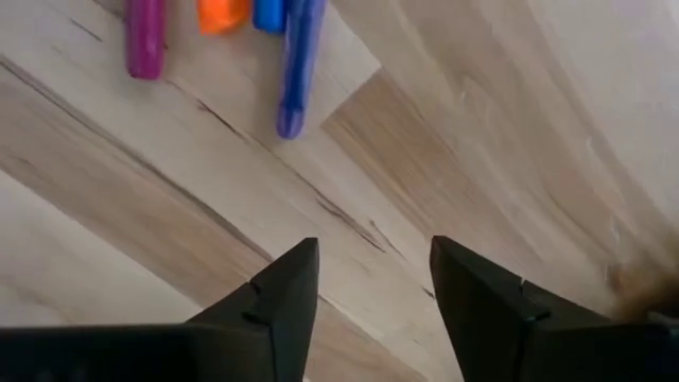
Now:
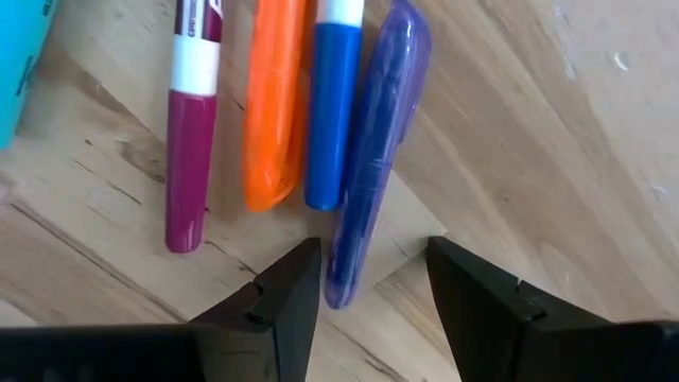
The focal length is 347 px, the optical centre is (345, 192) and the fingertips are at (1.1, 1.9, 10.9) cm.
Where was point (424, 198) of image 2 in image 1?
[359, 32]
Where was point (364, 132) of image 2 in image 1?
out of view
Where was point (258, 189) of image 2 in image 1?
[211, 9]
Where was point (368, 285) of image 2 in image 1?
[316, 122]
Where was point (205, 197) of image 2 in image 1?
[163, 32]
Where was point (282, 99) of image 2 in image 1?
out of view
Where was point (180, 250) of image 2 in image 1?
[143, 75]
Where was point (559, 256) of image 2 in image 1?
[479, 90]
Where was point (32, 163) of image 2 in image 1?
out of view
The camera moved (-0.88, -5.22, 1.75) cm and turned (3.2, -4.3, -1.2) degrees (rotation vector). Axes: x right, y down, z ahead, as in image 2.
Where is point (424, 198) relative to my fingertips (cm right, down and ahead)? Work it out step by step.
Match in image 1: (359, 32)
Lens distortion: small
Without the rotation = (359, 32) rotated by (-3.2, 4.3, 1.2) degrees = (388, 55)
Parallax in y = 55 - 198 = -143 px
Pixels from centre = 55 - 192 = -137 px
Depth = (focal length * move down - pixels from centre * move ahead) / parallax = (347 * (-5.22) - (-137) * 1.75) / (-143) = (-1811.34 - (-239.75)) / (-143) = -1571.59 / (-143) = 11.0 cm
Right of the camera = (x - centre x) * depth / focal length = (424 - 345) * 11.0 / 347 = 2.5 cm
Down from the camera = (y - centre y) * depth / focal length = (198 - 192) * 11.0 / 347 = 0.2 cm
From the fingertips = (right, down, depth) - fingertips = (2.5, 0.2, 11.0) - (1.1, 1.9, 10.9) = (1.4, -1.7, 0.1) cm
Between the fingers? maybe
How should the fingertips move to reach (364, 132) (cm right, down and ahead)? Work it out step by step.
Match in image 1: out of view, so can't triangulate
Estimated depth ~ 9.1 cm
Right of the camera = (x - centre x) * depth / focal length = (364 - 345) * 9.1 / 347 = 0.5 cm
Down from the camera = (y - centre y) * depth / focal length = (132 - 192) * 9.1 / 347 = -1.6 cm
From the fingertips = (right, down, depth) - fingertips = (0.5, -1.6, 9.1) - (1.1, 1.9, 10.9) = (-0.6, -3.5, -1.8) cm
Between the fingers? no
